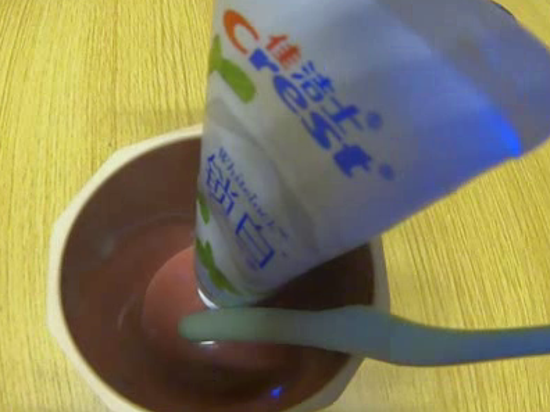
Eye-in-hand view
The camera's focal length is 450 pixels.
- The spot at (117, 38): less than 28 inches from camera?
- Yes.
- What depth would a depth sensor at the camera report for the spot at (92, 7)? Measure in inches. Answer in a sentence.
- Looking through the camera, the spot at (92, 7) is about 12.3 inches away.
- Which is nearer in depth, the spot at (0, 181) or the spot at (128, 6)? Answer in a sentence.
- Looking at the spot at (0, 181) and the spot at (128, 6), what sits nearer the lens is the spot at (0, 181).
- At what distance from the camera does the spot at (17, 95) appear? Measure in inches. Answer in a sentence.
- From where the picture was taken, the spot at (17, 95) is about 11.1 inches away.
